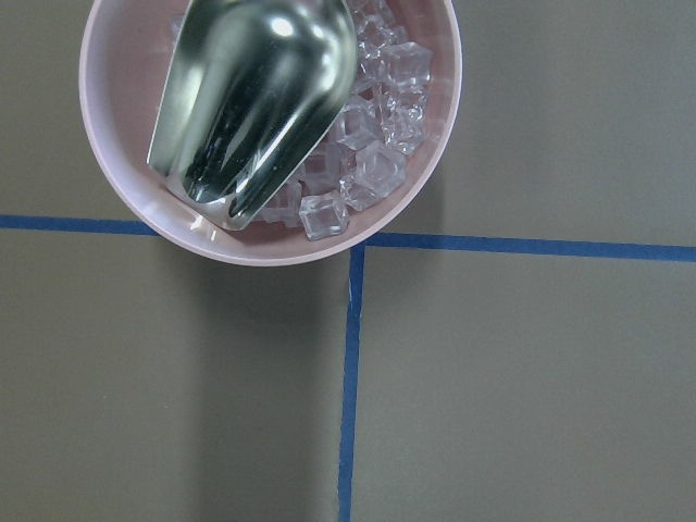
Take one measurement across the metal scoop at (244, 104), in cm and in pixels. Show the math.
Physical span ≈ 9.3 cm
Endpoints: (165, 85), (330, 125)
Apparent span = √((330 − 165)² + (125 − 85)²) = 170 px
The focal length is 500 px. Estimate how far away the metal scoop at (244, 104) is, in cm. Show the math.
Depth = focal length × physical span / apparent span = 500 × 9.3 / 170 = 27.4 cm
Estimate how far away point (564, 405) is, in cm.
34.3
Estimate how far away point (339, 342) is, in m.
0.354
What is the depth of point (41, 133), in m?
0.369
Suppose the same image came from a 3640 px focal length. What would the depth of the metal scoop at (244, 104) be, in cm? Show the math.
Depth = focal length × physical span / apparent span = 3640 × 9.3 / 170 = 199.1 cm
